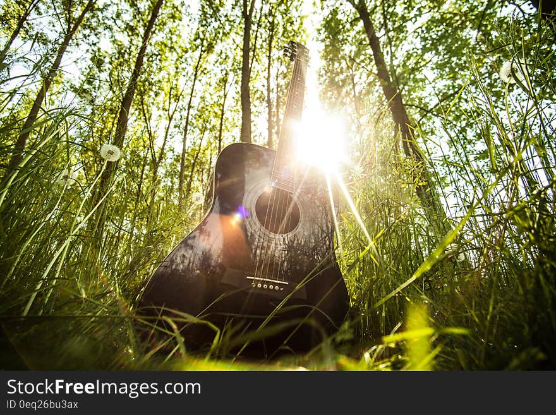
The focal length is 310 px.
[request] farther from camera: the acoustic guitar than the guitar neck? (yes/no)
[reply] no
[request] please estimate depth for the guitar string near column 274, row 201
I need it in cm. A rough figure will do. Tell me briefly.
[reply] Looks like 98 cm.
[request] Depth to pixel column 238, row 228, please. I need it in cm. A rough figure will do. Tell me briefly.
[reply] About 89 cm.
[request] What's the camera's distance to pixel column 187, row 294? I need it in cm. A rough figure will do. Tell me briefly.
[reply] Looks like 80 cm.
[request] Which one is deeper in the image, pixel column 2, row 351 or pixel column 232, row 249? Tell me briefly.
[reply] Pixel column 232, row 249 is deeper.
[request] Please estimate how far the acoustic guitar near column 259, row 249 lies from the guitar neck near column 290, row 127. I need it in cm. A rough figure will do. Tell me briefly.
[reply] roughly 50 cm
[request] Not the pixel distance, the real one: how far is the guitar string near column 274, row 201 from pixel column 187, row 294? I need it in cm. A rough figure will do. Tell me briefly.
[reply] That's roughly 38 cm.
